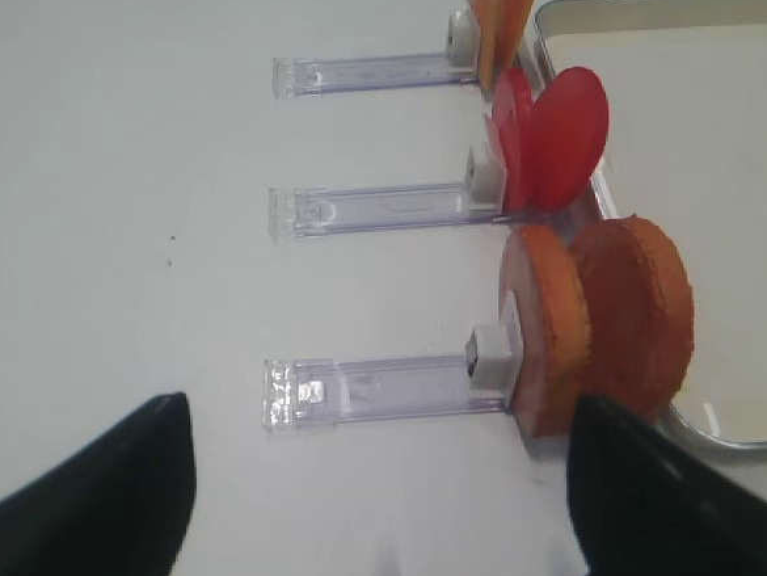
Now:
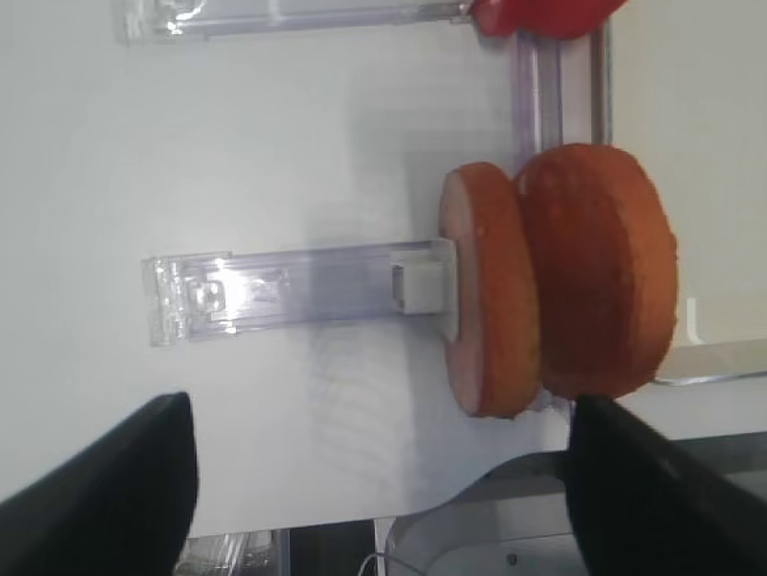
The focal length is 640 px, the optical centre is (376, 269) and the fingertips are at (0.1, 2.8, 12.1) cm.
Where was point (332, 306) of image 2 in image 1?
[416, 402]
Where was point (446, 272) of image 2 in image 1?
[510, 327]
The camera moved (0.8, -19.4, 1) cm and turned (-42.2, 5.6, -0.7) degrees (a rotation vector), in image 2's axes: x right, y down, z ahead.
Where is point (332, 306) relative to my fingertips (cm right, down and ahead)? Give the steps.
Same point in image 1: (416, 402)
Lens distortion: small
Without the rotation = (416, 402) rotated by (42.2, -5.6, 0.7) degrees = (353, -108)
Shift in y = -108 - 306 = -414 px
Pixels from centre = -108 - 269 = -377 px
Depth = (focal length · move down - pixels from centre · move ahead) / shift = (640 · (-19.4) - (-377) · 1) / (-414) = (-12416 - (-377)) / (-414) = -12039 / (-414) = 29.1 cm
Right of the camera = (x - centre x) · depth / focal length = (332 - 376) · 29.1 / 640 = -2.0 cm
Down from the camera = (y - centre y) · depth / focal length = (306 - 269) · 29.1 / 640 = 1.7 cm
From the fingertips = (right, down, depth) - fingertips = (-2.0, 1.7, 29.1) - (0.1, 2.8, 12.1) = (-2.1, -1.1, 17.0) cm
If I closed now, would that point be between the fingertips? no
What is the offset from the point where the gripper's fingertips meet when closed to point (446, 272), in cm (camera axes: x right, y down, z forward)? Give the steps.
Same point in image 1: (510, 327)
Lens distortion: small
Without the rotation = (510, 327) rotated by (42.2, -5.6, 0.7) degrees = (470, -208)
Shift in y = -208 - 272 = -480 px
Pixels from centre = -208 - 269 = -477 px
Depth = (focal length · move down - pixels from centre · move ahead) / shift = (640 · (-19.4) - (-477) · 1) / (-480) = (-12416 - (-477)) / (-480) = -11939 / (-480) = 24.9 cm
Right of the camera = (x - centre x) · depth / focal length = (446 - 376) · 24.9 / 640 = 2.7 cm
Down from the camera = (y - centre y) · depth / focal length = (272 - 269) · 24.9 / 640 = 0.1 cm
From the fingertips = (right, down, depth) - fingertips = (2.7, 0.1, 24.9) - (0.1, 2.8, 12.1) = (2.6, -2.7, 12.8) cm
If I closed now, would that point be between the fingertips? no
